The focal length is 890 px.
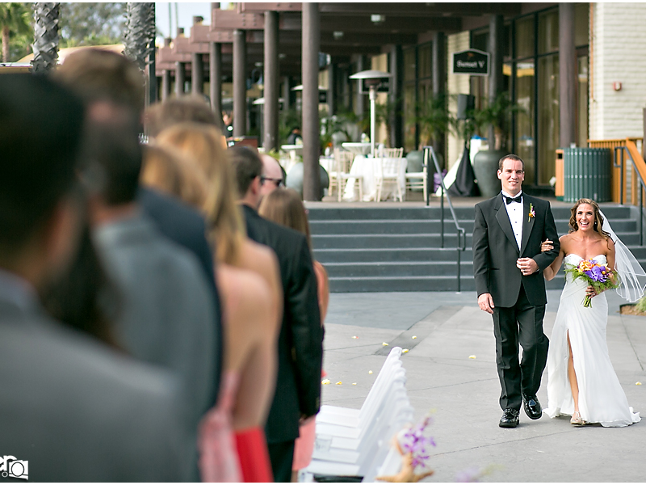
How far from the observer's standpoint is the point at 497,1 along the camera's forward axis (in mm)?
18257

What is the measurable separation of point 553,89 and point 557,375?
13720 millimetres

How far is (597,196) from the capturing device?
49.5 ft

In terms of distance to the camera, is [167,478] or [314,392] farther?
[314,392]

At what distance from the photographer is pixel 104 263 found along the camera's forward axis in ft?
3.81

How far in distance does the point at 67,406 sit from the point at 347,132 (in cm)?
2407

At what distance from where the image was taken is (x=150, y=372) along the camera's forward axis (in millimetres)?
1130

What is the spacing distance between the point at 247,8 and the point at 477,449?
16.9 metres

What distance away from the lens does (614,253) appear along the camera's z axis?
660 centimetres

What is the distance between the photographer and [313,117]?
54.6ft

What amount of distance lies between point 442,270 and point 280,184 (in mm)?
9841

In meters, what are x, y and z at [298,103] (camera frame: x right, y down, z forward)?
(-1.12, -6.27, 40.46)

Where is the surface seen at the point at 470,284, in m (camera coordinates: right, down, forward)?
(2.11, 0.60, 12.83)

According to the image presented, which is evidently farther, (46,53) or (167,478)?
(46,53)

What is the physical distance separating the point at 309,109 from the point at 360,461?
12808 mm

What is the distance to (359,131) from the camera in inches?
1098

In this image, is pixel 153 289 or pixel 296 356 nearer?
pixel 153 289

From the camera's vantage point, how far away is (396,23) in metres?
22.5

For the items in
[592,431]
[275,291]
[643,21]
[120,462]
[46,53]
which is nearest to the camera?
[120,462]

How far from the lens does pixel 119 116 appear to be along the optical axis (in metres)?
1.37

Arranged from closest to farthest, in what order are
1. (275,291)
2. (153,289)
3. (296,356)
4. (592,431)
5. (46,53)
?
(153,289) → (275,291) → (296,356) → (592,431) → (46,53)

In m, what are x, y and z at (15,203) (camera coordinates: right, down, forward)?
(-0.35, -0.05, 1.03)

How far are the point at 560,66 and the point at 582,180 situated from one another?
249 cm
